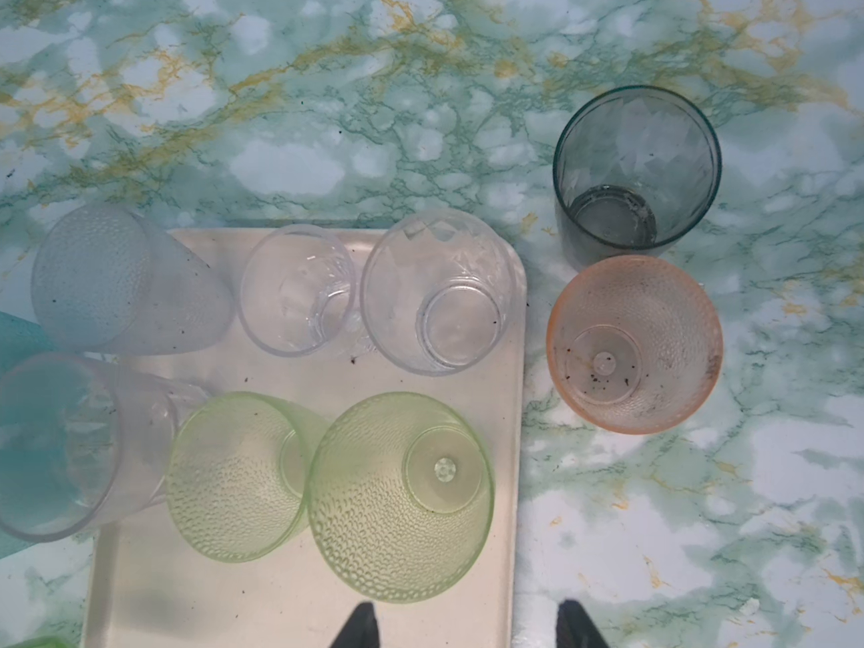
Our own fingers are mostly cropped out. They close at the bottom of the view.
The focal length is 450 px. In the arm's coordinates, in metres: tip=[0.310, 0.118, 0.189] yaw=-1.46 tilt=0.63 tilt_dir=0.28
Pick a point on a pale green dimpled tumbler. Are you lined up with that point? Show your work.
Pale green dimpled tumbler: pixel (400, 491)
Where the gripper would land if lowered vertically: (484, 542)
Offset right in the image: about -0.034 m
Offset up in the image: about 0.017 m
Image right, in the arm's axes = (cos(yaw), sin(yaw)) = (cos(-1.46), sin(-1.46)) = (0.111, -0.994)
Image up, in the arm's axes = (-sin(yaw), cos(yaw)) = (0.994, 0.111)
Move = offset right * image right + offset up * image up = -0.034 * (0.111, -0.994) + 0.017 * (0.994, 0.111) = (0.013, 0.036) m
Target = tip + move = (0.310, 0.118) + (0.013, 0.036) = (0.323, 0.154) m
Distance to move = sqrt(0.013^2 + 0.036^2) = 0.038 m
Lined up (within 0.02 m)? 0.038 >= 0.02, so no
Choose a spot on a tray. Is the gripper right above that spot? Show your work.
Tray: pixel (209, 638)
Where the gripper would land if lowered vertically: (484, 542)
Offset right in the image: about -0.183 m
Offset up in the image: about -0.080 m
Image right, in the arm's axes = (cos(yaw), sin(yaw)) = (cos(-1.46), sin(-1.46)) = (0.111, -0.994)
Image up, in the arm's axes = (-sin(yaw), cos(yaw)) = (0.994, 0.111)
Move = offset right * image right + offset up * image up = -0.183 * (0.111, -0.994) + (-0.080) * (0.994, 0.111) = (-0.100, 0.173) m
Target = tip + move = (0.310, 0.118) + (-0.100, 0.173) = (0.210, 0.291) m
Distance to move = sqrt((-0.100)^2 + 0.173^2) = 0.200 m
Lined up (within 0.02 m)? 0.200 >= 0.02, so no
